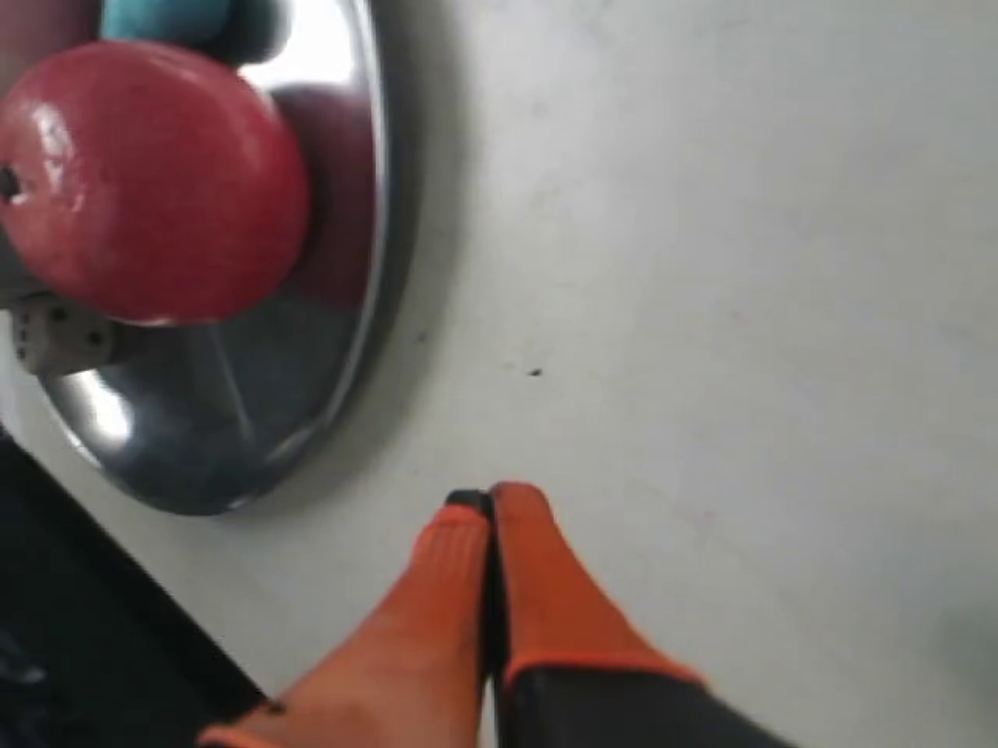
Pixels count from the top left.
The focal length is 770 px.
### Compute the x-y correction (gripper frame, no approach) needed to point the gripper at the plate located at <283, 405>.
69 mm to the left and 37 mm down.

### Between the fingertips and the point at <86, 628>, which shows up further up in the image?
The fingertips.

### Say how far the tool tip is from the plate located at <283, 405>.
Approximately 152 mm.

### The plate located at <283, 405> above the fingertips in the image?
Yes.

